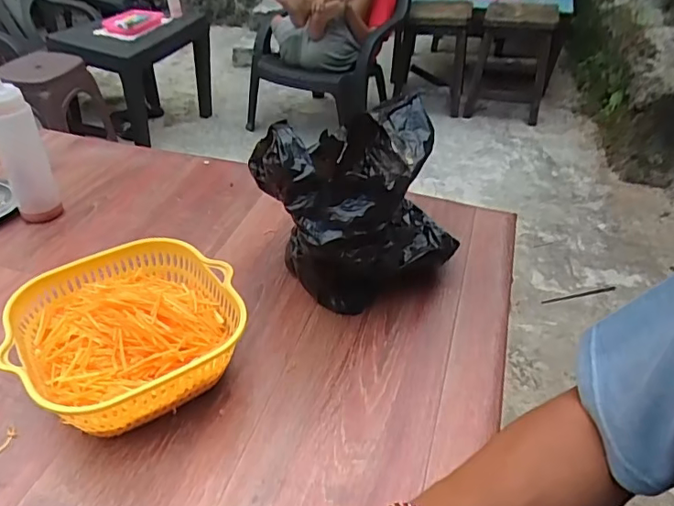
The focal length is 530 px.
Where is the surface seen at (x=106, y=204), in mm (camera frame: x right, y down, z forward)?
(-292, -61, 649)

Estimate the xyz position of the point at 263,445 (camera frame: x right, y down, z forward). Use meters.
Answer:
(-0.056, 0.144, 0.393)

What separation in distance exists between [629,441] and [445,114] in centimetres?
241.3

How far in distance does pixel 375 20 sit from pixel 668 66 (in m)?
1.138

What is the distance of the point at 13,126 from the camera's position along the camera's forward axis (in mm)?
564

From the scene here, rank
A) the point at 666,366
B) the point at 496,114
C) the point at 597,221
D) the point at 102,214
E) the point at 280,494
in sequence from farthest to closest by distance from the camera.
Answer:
the point at 496,114
the point at 597,221
the point at 102,214
the point at 280,494
the point at 666,366

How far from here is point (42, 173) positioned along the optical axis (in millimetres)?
617

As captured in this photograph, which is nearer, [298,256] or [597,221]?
[298,256]

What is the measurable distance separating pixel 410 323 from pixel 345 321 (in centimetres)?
6.2

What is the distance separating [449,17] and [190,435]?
2287 mm

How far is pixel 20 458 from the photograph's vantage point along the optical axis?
14.55 inches

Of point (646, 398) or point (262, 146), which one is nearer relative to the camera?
point (646, 398)

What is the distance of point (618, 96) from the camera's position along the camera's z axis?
2.388 metres

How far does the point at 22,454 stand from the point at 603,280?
68.48 inches

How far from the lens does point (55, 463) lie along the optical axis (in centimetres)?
36.8

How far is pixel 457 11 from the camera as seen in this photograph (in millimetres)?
2284

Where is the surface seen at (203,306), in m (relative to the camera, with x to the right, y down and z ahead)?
(-0.115, 0.046, 0.447)

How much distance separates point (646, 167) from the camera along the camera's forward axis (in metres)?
2.166

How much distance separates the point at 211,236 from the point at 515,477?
1.354ft

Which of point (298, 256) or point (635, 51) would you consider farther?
point (635, 51)

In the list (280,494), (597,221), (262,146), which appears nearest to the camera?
(280,494)

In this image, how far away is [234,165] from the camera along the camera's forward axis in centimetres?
74.1

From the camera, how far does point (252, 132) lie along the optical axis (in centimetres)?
268.1
